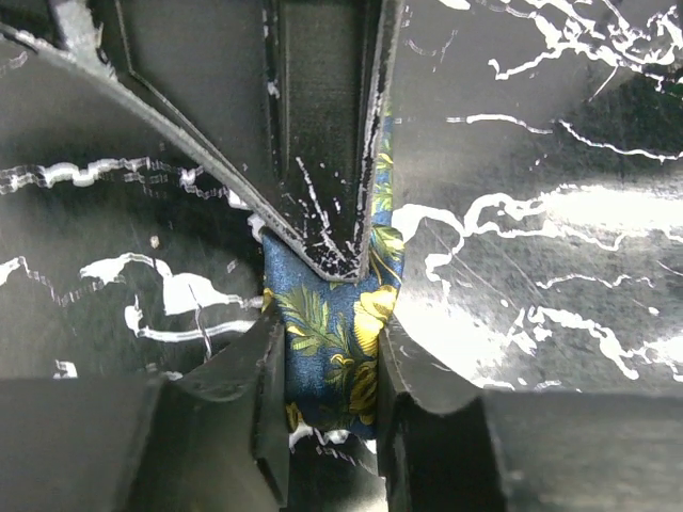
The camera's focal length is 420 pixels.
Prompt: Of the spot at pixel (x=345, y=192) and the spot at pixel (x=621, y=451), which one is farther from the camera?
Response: the spot at pixel (x=345, y=192)

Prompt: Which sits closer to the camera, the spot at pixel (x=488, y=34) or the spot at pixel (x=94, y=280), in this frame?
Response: the spot at pixel (x=94, y=280)

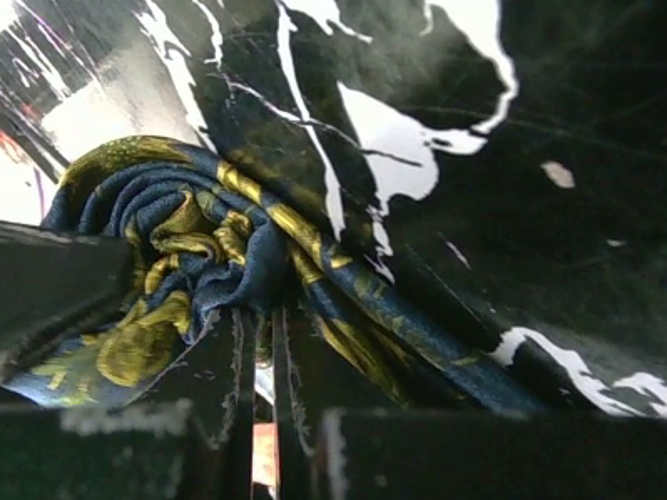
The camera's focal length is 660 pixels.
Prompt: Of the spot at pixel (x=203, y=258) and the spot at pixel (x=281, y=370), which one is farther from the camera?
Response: the spot at pixel (x=203, y=258)

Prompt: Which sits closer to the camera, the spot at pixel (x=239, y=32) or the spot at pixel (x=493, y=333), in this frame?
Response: the spot at pixel (x=239, y=32)

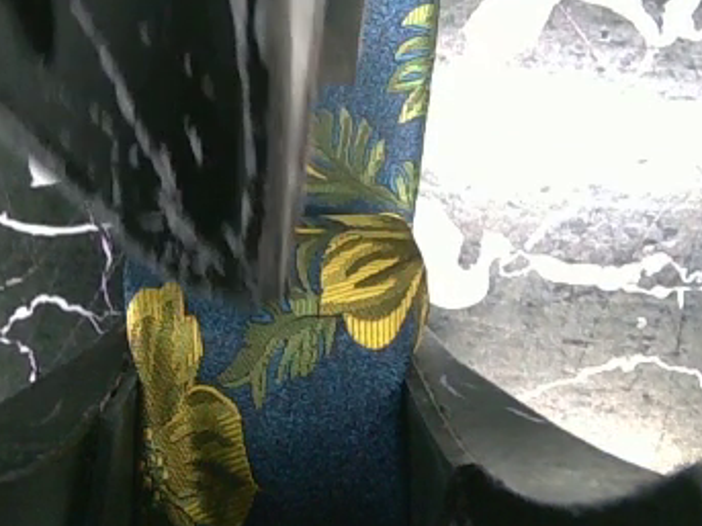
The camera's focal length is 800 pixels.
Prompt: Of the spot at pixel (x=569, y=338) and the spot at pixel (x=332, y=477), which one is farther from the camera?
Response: the spot at pixel (x=569, y=338)

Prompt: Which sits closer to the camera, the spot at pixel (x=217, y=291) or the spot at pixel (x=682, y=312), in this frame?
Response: the spot at pixel (x=217, y=291)

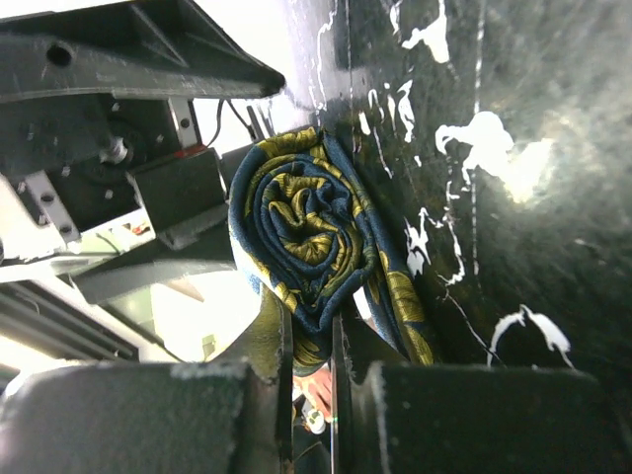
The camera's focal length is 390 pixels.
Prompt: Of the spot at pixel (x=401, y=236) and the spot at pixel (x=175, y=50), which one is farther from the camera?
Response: the spot at pixel (x=175, y=50)

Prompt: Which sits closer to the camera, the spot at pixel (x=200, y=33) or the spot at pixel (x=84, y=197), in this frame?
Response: the spot at pixel (x=200, y=33)

